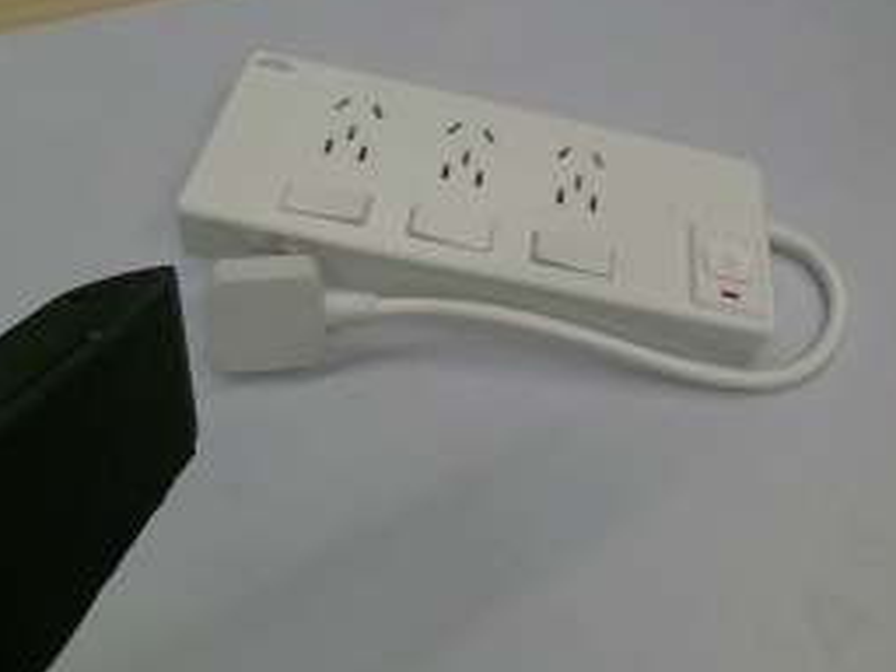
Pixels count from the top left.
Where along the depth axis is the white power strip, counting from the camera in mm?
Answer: 276
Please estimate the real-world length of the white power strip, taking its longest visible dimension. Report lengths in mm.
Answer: 208
